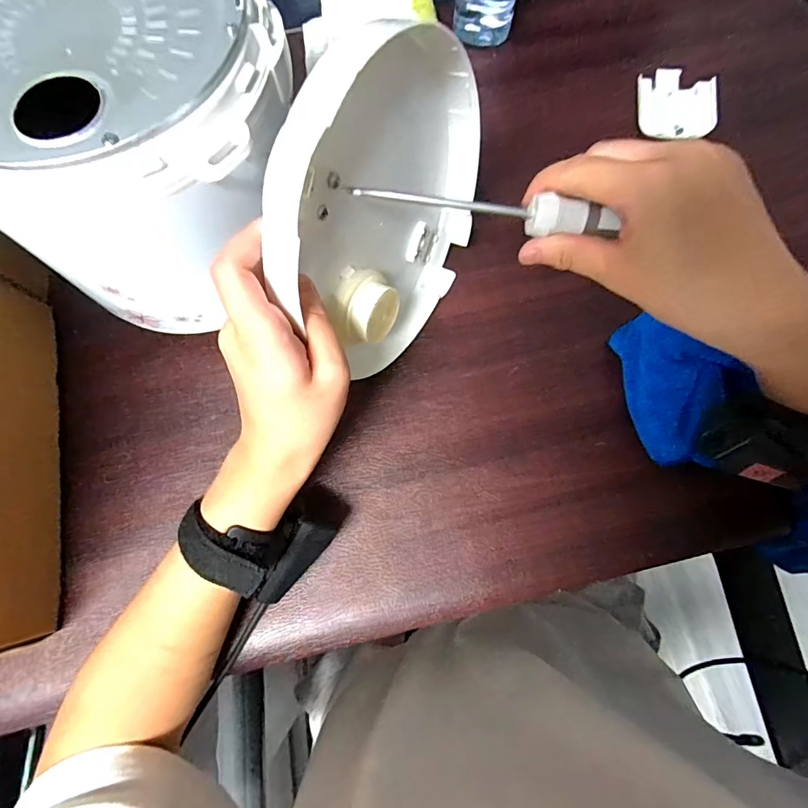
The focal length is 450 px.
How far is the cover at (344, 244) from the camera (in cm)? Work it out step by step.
Endpoints: (405, 20), (357, 380)
Actual size ≈ 24.6 cm
Apparent size = √((405 - 357)² + (380 - 20)²) = 363 px
Depth = focal length × actual size / apparent size = 450 × 24.6 / 363 = 30.5 cm
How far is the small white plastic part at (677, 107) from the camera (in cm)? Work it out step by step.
Endpoints: (636, 103), (718, 103)
Actual size ≈ 8.0 cm
Apparent size = 718 - 636 = 82 px
Depth = focal length × actual size / apparent size = 450 × 8.0 / 82 = 43.9 cm
